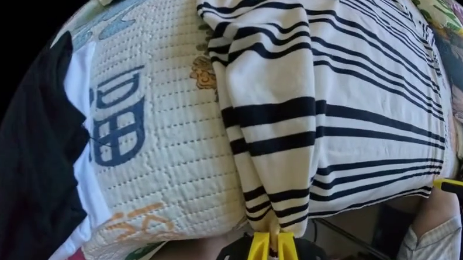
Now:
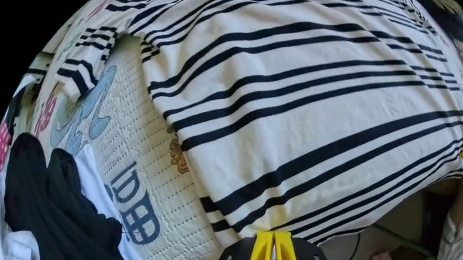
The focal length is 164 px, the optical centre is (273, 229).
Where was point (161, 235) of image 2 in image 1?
[140, 154]
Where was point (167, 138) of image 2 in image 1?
[193, 53]
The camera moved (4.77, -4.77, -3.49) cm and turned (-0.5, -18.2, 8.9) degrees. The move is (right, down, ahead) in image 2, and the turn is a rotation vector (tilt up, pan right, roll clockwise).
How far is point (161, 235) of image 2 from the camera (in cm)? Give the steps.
In image 1: (140, 154)
Lens distortion: too large to triangulate
Depth by eye ~ 15.0 cm
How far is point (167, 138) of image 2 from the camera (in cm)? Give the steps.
In image 1: (193, 53)
Lens distortion: too large to triangulate
Depth by eye ~ 13.3 cm
